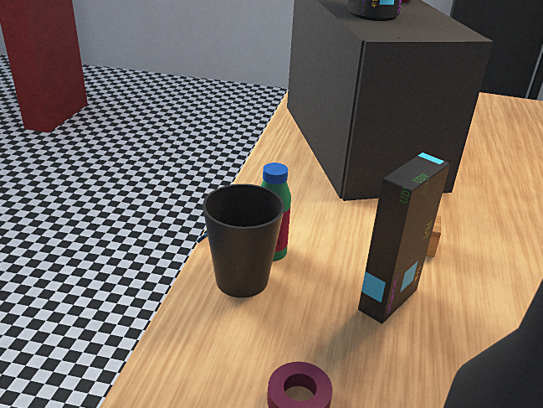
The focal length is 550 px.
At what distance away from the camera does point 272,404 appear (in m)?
0.506

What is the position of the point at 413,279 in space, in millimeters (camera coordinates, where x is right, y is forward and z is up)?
(169, 640, -89)

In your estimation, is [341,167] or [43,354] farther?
[43,354]

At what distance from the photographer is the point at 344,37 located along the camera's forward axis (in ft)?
2.529

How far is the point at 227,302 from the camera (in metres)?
0.637

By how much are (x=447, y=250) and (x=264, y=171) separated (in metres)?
0.286

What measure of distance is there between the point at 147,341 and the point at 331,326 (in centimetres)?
20.2

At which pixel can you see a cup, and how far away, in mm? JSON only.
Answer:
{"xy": [243, 245], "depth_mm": 589}

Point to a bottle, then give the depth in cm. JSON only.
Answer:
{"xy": [531, 373], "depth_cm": 27.3}

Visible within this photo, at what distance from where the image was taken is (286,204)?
0.664 metres

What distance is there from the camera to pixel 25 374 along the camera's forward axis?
156.1cm

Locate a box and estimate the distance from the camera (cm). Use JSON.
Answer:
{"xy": [402, 234], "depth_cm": 54.8}

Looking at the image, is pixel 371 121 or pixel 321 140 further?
pixel 321 140

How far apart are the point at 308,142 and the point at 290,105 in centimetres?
13.6

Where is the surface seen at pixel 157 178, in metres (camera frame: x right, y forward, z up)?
(-0.513, 2.498, 0.117)

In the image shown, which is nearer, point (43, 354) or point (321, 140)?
point (321, 140)

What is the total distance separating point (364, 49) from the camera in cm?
71.2

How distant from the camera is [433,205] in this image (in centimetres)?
58.6

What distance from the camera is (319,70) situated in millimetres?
895

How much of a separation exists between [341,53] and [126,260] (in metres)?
1.430
